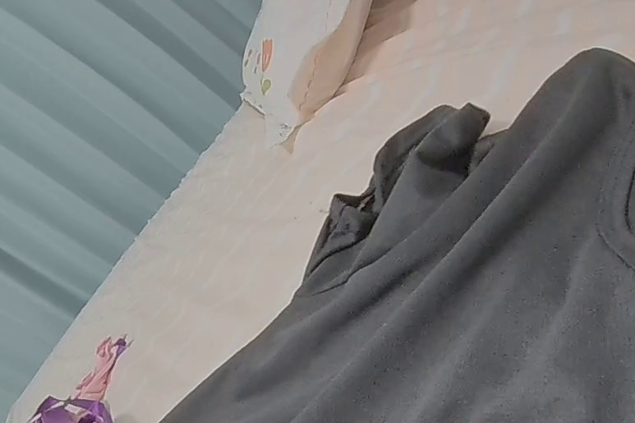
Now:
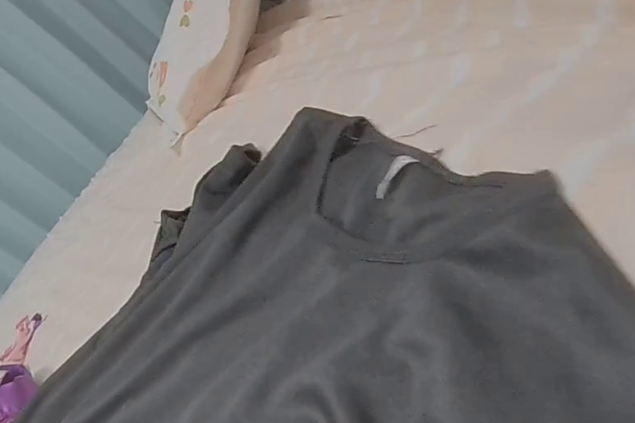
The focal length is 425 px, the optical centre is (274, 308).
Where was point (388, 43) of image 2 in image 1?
[594, 4]
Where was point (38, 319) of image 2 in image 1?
[121, 344]
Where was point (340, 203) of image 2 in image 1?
[633, 254]
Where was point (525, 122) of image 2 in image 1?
out of view
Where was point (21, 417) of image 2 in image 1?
out of view
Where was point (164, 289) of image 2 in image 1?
[297, 355]
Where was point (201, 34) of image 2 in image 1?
[314, 3]
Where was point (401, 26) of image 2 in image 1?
out of view
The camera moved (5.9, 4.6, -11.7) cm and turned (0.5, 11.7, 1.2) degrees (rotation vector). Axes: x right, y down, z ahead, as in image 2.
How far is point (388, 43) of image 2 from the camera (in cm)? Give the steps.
In image 1: (594, 4)
Lens distortion: too large to triangulate
Depth ≈ 37.0 cm
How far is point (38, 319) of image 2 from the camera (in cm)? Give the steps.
In image 1: (121, 344)
Lens distortion: too large to triangulate
Depth ≈ 68.8 cm
